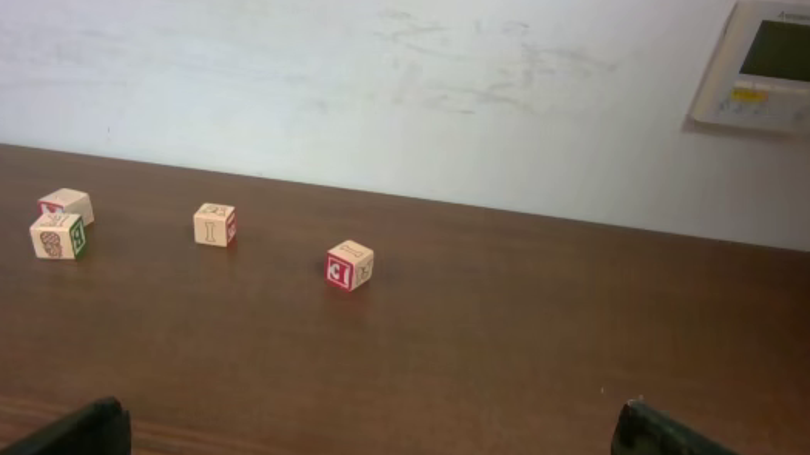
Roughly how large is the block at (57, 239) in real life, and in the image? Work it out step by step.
Real size ≈ 3.8 cm
Opposite edges: (57, 213), (57, 258)
Apparent size = 258 - 213 = 45 px
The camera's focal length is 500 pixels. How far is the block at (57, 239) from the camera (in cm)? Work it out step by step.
Depth = focal length · real size / apparent size = 500 · 3.8 / 45 = 42.2 cm
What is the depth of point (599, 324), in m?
0.44
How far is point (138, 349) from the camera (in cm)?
34.7
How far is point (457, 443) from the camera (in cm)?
30.8
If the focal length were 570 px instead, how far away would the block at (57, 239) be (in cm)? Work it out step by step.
Depth = focal length · real size / apparent size = 570 · 3.8 / 45 = 48.1 cm
